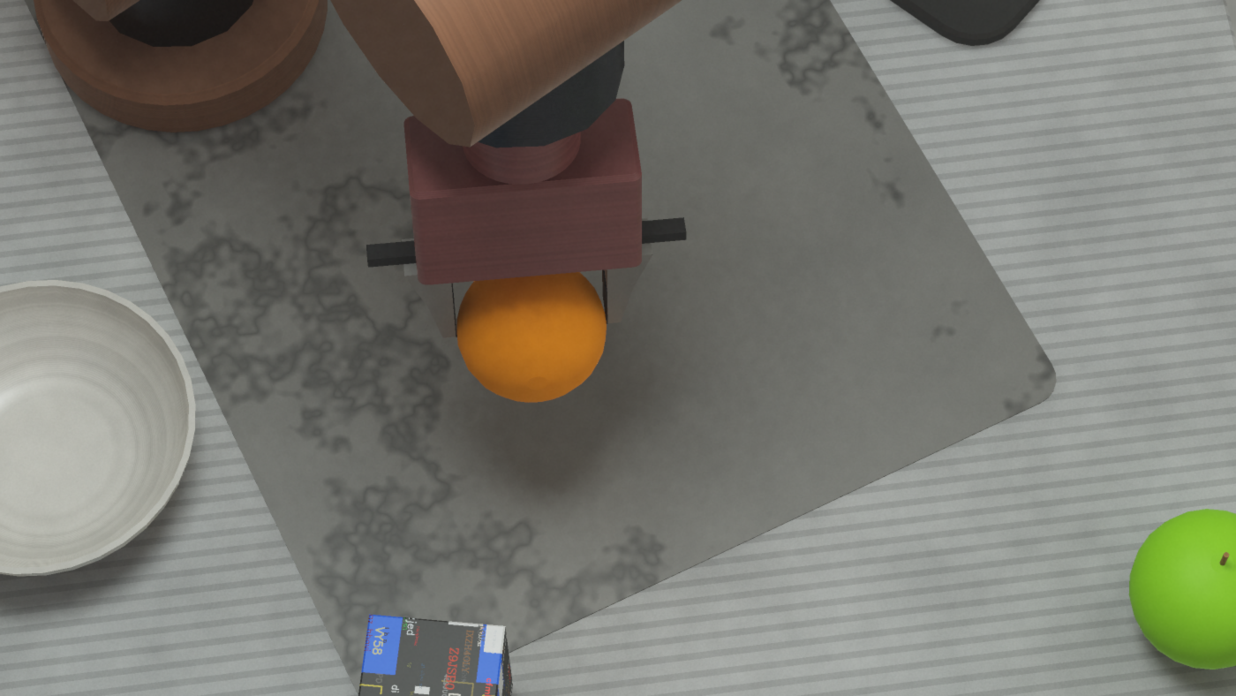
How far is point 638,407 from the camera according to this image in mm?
1434

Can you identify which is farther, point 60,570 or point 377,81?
point 377,81

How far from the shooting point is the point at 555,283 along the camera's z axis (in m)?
1.297

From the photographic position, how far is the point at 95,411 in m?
1.432

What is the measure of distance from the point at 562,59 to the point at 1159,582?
1.303 feet

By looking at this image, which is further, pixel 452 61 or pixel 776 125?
pixel 776 125

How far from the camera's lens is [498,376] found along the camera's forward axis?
1.301 meters

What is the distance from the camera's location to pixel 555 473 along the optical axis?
1420 mm

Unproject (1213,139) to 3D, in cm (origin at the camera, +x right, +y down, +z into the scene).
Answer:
(29.1, -10.2, 149.2)

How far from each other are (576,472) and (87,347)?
0.780ft

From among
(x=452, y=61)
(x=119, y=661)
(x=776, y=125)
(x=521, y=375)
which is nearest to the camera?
(x=452, y=61)

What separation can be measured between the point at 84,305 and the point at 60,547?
0.377 ft

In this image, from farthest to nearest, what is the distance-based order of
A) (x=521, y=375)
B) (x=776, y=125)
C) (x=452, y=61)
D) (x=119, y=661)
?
(x=776, y=125) > (x=119, y=661) > (x=521, y=375) > (x=452, y=61)

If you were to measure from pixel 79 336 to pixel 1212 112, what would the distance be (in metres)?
0.560

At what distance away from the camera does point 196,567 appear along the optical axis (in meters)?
1.404

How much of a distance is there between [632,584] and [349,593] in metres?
0.130

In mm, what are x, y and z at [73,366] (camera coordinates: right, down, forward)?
(-257, 9, 1438)

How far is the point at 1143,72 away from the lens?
1507 millimetres

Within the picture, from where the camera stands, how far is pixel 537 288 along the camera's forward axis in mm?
1293

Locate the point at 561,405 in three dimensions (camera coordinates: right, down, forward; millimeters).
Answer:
(-27, 27, 1435)

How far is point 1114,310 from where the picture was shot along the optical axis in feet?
4.769

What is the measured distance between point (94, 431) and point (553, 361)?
258mm

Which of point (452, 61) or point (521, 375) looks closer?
point (452, 61)
